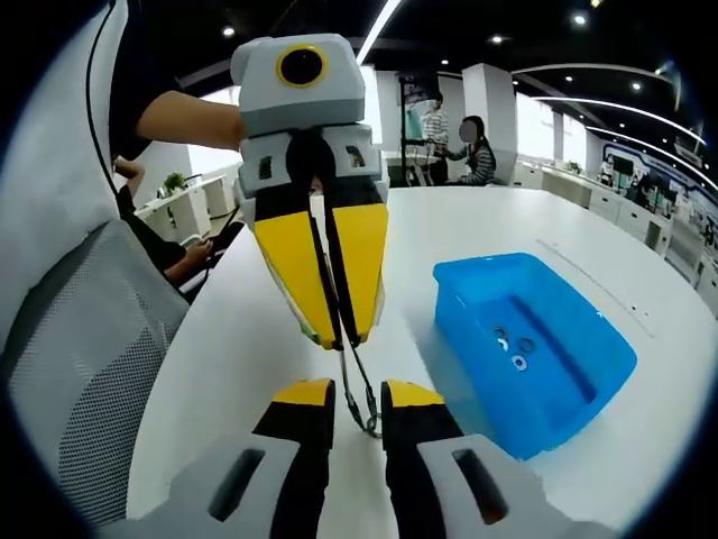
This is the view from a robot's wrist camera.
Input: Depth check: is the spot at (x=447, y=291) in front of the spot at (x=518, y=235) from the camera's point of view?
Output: Yes
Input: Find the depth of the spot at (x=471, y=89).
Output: 290.9 cm
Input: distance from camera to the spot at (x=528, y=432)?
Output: 7.9 cm
